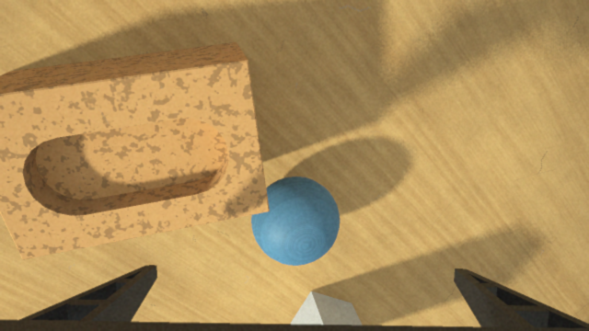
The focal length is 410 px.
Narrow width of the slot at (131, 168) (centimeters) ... 3.0 cm
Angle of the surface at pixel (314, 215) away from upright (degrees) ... 53 degrees
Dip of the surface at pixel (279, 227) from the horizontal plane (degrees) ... 39 degrees
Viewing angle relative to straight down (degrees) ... 27 degrees
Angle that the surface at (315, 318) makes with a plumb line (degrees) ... 0 degrees
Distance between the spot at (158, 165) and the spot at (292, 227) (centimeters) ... 6.1 cm
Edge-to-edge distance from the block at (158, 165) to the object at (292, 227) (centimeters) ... 0.6 cm
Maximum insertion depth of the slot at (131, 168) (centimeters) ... 1.2 cm
